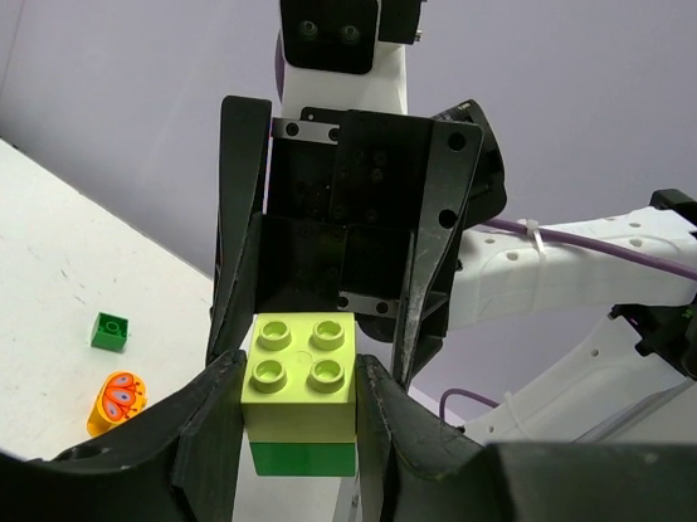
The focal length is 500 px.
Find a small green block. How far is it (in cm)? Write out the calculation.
Pixel: (111, 330)
Opposite edges: (106, 350), (114, 315)
Span in pixels = √((114 - 106)² + (350 - 315)²) = 36 px
Actual span ≈ 4.0 cm
Depth = focal length × actual span / span in pixels = 500 × 4.0 / 36 = 55.6 cm
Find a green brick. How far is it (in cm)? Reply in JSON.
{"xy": [303, 455], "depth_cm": 15.1}
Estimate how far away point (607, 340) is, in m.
0.42
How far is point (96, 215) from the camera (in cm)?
69.4
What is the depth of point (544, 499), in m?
0.03
